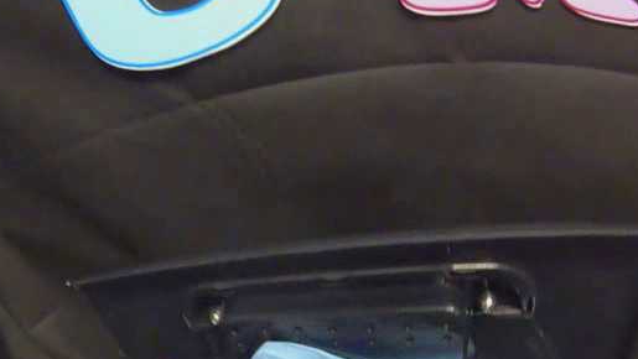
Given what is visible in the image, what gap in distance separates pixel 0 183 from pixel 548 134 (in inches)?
32.28

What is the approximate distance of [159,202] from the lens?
0.534m

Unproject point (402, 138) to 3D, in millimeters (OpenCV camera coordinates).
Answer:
(95, -58, 464)

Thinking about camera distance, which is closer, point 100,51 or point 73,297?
point 100,51

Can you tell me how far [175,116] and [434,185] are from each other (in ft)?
1.063

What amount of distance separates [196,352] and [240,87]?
0.347 meters

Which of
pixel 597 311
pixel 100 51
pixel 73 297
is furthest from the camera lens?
pixel 73 297

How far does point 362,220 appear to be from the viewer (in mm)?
507

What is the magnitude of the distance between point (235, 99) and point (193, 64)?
7.1 centimetres

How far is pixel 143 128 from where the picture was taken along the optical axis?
492 millimetres

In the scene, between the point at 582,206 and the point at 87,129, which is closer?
the point at 582,206

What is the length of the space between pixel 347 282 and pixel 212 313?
79 millimetres

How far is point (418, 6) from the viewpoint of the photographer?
406mm

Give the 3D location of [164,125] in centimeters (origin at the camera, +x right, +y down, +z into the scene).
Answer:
(-18.8, -8.7, 48.8)

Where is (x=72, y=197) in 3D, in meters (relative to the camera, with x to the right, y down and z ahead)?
(-0.373, 0.010, 0.546)

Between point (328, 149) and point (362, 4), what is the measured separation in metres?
0.203

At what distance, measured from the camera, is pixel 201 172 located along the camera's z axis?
50.9cm

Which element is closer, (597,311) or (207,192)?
(597,311)

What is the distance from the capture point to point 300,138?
1.565 feet

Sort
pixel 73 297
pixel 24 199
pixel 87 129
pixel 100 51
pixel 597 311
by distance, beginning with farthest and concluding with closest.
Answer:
pixel 73 297 → pixel 24 199 → pixel 87 129 → pixel 100 51 → pixel 597 311

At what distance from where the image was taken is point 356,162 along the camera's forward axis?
0.480 metres

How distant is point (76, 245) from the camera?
0.588 meters

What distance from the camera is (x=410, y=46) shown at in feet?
1.393
